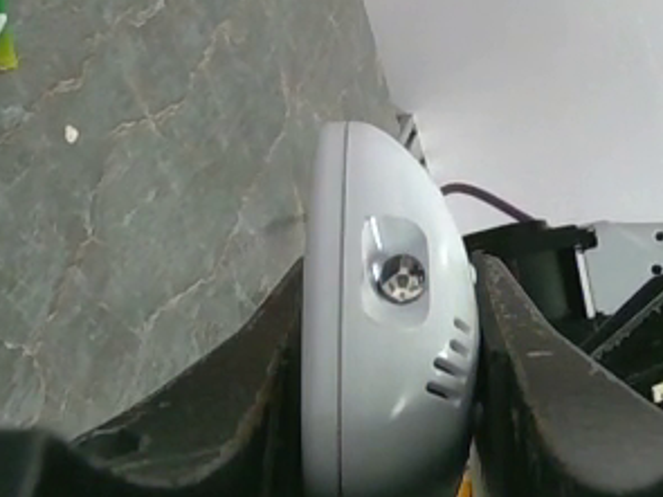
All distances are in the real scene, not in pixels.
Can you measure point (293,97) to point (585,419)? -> My estimate is 46.3 centimetres.
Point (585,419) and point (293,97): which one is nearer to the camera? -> It's point (585,419).
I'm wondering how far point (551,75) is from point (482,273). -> Looks like 67.9 centimetres.
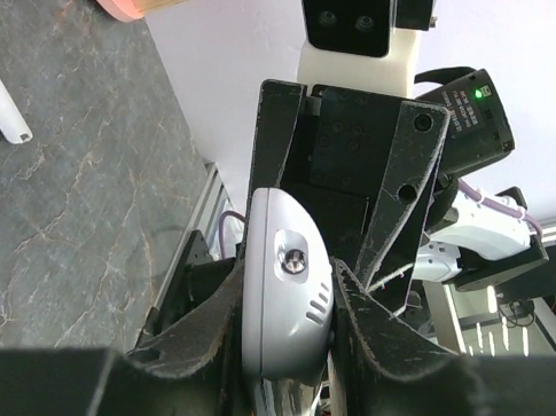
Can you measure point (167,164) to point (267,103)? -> My estimate is 40.5 centimetres.
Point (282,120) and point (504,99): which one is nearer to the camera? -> It's point (282,120).
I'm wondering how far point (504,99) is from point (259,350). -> Looks like 75.5 centimetres.
